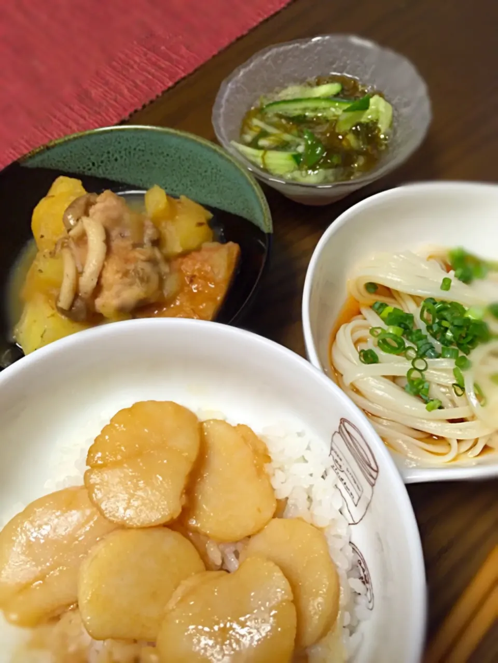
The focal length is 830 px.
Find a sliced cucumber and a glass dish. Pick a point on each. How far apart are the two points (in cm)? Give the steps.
Sliced cucumber: at (307, 107), depth ≈ 47.0 cm
Glass dish: at (326, 64), depth ≈ 48.3 cm
Offset in the image plane ≈ 3.1 cm
Depth offset = 48.3 - 47.0 = 1.3 cm
Straight-line distance = √(offset in the image plane² + depth offset²) = √(3.1² + 1.3²) = 3.4 cm
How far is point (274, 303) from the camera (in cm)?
42.1
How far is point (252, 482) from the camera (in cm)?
33.5
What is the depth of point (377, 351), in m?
0.402
